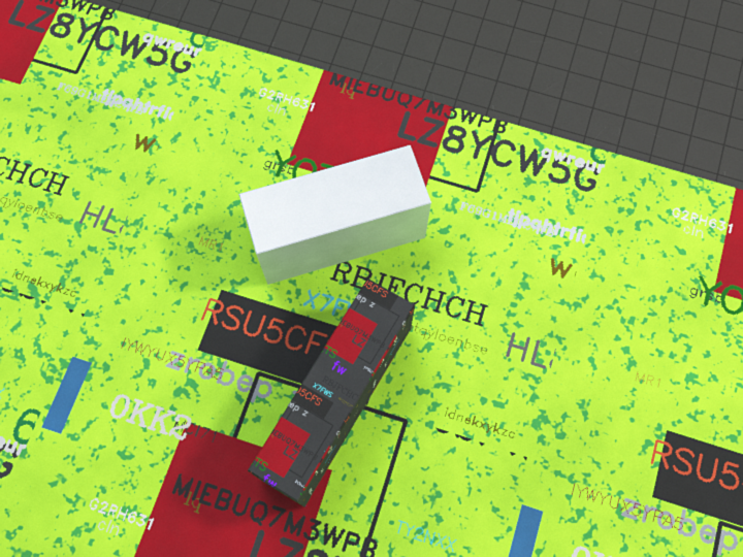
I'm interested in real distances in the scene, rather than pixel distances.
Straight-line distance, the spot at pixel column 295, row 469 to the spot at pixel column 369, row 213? 15.7 cm.
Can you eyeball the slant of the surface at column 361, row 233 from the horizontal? 90°.
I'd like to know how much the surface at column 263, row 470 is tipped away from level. 1°.
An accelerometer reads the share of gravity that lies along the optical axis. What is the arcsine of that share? 72°.
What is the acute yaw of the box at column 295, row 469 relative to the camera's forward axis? 30°.
